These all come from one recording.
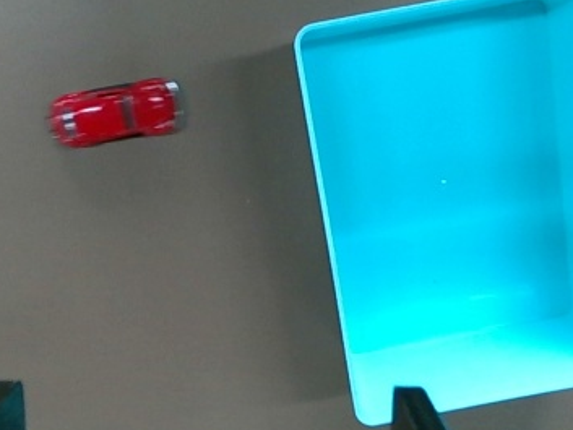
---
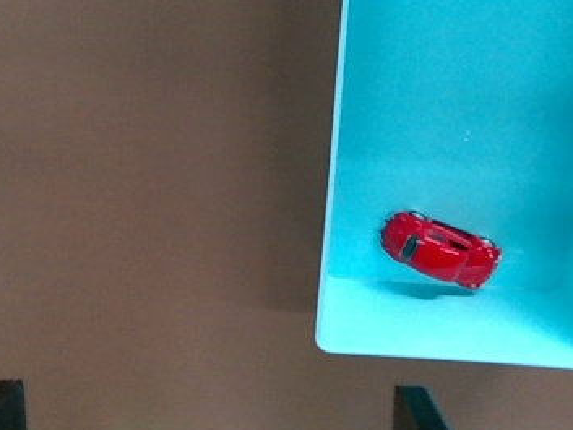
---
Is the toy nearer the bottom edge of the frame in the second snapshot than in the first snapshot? yes
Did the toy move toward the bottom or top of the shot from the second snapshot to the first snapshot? top
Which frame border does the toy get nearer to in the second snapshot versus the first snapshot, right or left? right
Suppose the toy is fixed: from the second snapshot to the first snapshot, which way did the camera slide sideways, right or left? right
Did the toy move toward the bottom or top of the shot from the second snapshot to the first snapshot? top
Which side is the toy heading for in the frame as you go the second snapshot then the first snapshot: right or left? left
